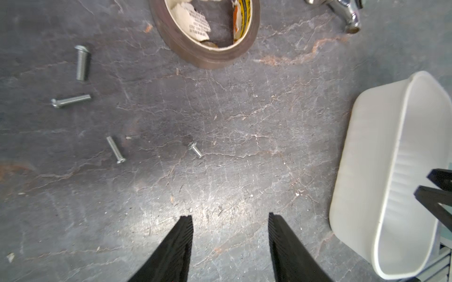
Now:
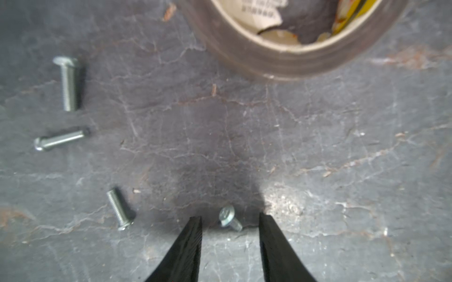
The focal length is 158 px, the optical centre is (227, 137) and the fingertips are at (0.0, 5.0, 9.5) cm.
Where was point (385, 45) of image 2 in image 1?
[257, 53]
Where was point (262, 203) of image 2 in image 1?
[212, 138]
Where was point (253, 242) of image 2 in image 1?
[209, 165]
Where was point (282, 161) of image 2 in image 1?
[220, 112]
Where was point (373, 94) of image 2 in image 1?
[257, 76]
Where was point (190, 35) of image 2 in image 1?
[161, 41]
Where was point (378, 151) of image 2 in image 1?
[265, 105]
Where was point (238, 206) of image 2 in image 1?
[198, 142]
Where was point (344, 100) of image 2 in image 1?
[245, 79]
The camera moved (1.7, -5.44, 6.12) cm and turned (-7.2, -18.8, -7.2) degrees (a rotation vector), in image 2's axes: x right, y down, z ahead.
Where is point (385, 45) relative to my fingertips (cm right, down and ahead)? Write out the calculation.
In image 1: (257, 53)
Lens distortion: small
Corrected for the turn = (257, 53) rotated by (7.2, 18.8, 7.2) degrees = (337, 19)
Shift in x = 337 - 385 = -48 px
Pixels from centre = 337 - 227 = 110 px
Depth = (focal length * move right - pixels from centre * move ahead) / shift = (158 * 1.7 - 110 * 6.12) / (-48) = (268.6 - 673.2) / (-48) = -404.6 / (-48) = 8.4 cm
Right of the camera ≈ 8.5 cm
Down from the camera ≈ -4.6 cm
From the fingertips = (right, down, depth) - fingertips = (8.5, -4.6, 8.4) - (0.0, 5.0, 9.5) = (8.5, -9.6, -1.1) cm
Between the fingers? no
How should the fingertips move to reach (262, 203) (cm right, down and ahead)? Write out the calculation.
In image 1: (212, 138)
Lens distortion: small
Corrected for the turn = (212, 138) rotated by (7.2, 18.8, 7.2) degrees = (266, 119)
Shift in y = 119 - 203 = -84 px
Pixels from centre = 119 - 137 = -18 px
Depth = (focal length * move down - pixels from centre * move ahead) / shift = (158 * (-5.44) - (-18) * 6.12) / (-84) = (-859.52 - (-110.16)) / (-84) = -749.36 / (-84) = 8.9 cm
Right of the camera ≈ 2.0 cm
Down from the camera ≈ 3.5 cm
From the fingertips = (right, down, depth) - fingertips = (2.0, 3.5, 8.9) - (0.0, 5.0, 9.5) = (2.0, -1.5, -0.6) cm
Between the fingers? maybe
